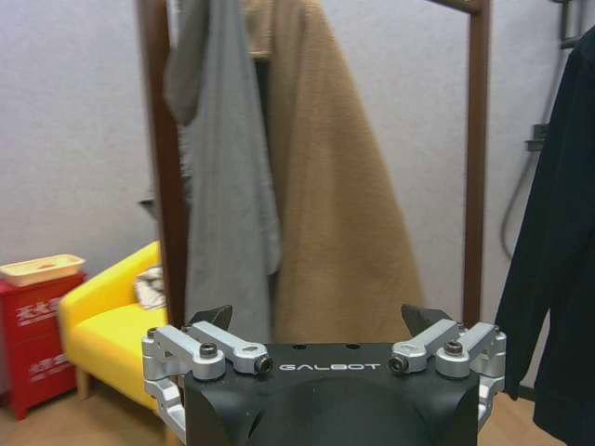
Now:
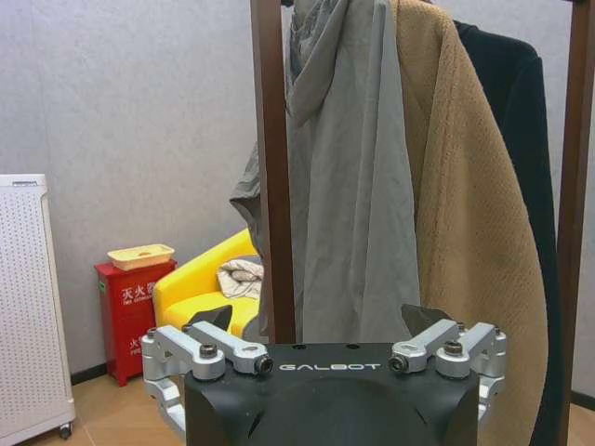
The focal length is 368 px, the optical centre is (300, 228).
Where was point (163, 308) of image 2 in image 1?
[71, 325]
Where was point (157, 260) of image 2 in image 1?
[63, 273]
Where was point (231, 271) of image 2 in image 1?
[150, 281]
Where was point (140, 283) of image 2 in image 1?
[41, 300]
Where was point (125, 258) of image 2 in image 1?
[22, 273]
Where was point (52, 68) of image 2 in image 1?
out of view
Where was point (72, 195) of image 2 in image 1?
out of view
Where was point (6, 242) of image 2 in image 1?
out of view
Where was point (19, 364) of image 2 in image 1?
out of view
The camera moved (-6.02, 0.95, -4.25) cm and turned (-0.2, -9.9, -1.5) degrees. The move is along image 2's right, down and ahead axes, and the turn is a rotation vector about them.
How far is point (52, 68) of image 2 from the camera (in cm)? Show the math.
Same point in image 1: out of view, so can't triangulate
Depth by eye ≈ 164.7 cm
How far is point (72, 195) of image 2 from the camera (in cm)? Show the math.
Same point in image 1: out of view, so can't triangulate
Depth by eye ≈ 174.6 cm
